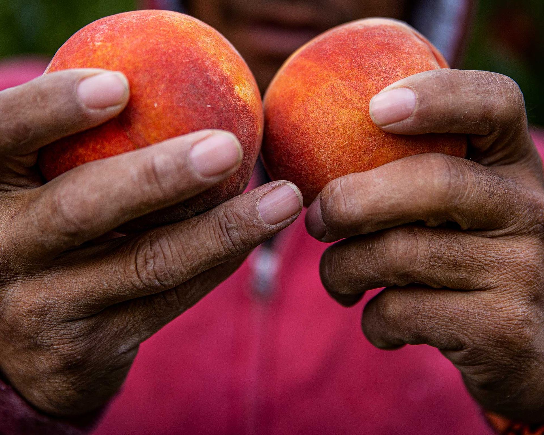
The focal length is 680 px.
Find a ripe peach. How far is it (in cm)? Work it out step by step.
Position in the image: (163, 95)
Edge pixels: (56, 54), (262, 132)
Size in the image = √((262 − 56)² + (132 − 54)²) = 220 px
Real size ≈ 7.5 cm
Depth = focal length × real size ÷ size in the image = 680 × 7.5 ÷ 220 = 23.2 cm
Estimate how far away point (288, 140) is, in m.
0.254
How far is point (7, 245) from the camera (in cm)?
22.9
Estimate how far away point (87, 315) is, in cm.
24.4
